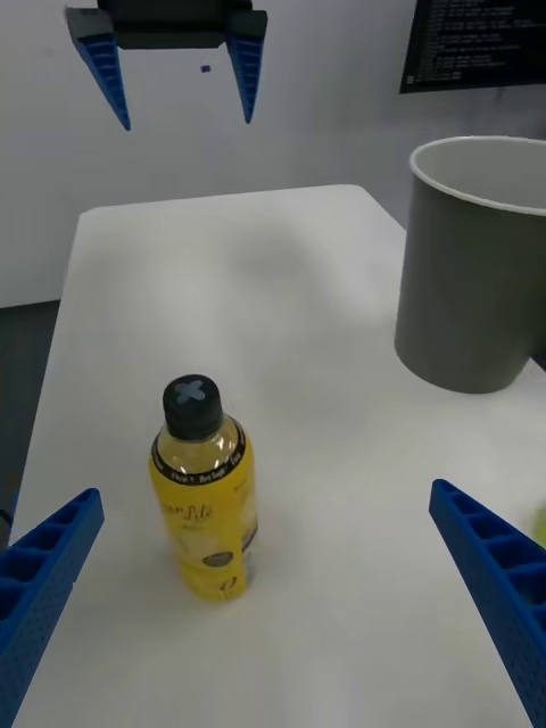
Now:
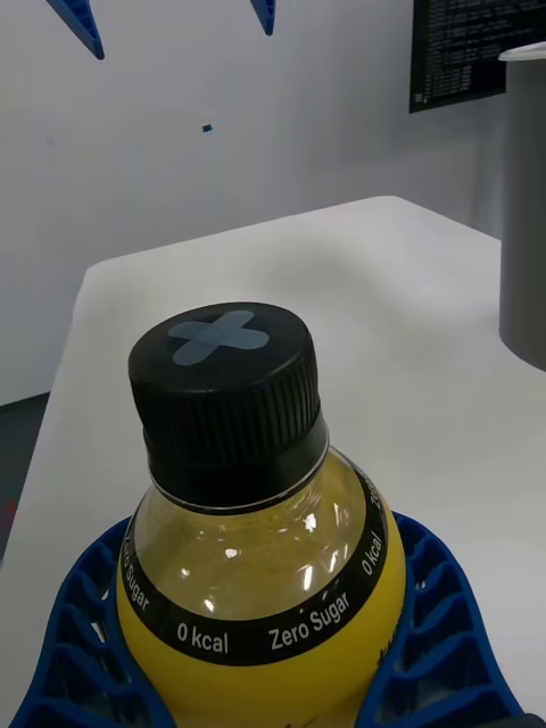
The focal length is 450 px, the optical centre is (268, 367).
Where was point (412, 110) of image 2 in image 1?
[403, 91]
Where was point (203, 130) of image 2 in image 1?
[201, 70]
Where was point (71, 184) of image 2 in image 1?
[62, 104]
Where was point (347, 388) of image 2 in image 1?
[276, 364]
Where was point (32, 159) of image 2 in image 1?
[24, 71]
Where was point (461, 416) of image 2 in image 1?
[345, 397]
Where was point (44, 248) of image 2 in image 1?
[30, 165]
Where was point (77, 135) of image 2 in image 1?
[73, 54]
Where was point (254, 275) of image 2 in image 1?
[225, 250]
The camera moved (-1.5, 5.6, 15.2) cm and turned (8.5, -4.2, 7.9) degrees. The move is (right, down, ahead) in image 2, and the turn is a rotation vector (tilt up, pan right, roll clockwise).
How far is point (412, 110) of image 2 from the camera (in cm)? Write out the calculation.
Same point in image 1: (403, 91)
Lens distortion: too large to triangulate
Depth ≈ 132.0 cm
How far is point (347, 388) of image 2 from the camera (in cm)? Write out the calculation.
Same point in image 1: (276, 364)
Lens distortion: small
Corrected for the turn = (276, 364) rotated by (-8.5, 4.2, -7.9) degrees = (313, 428)
Disparity in y = 428 − 388 = 40 px
Pixels from centre = 428 − 367 = 61 px
Depth = (focal length × move down − pixels from centre × move ahead) ÷ disparity = (450 × 5.6 − 61 × 15.2) ÷ 40 = (2520 − 927.2) ÷ 40 = 1592.8 ÷ 40 = 39.8 cm
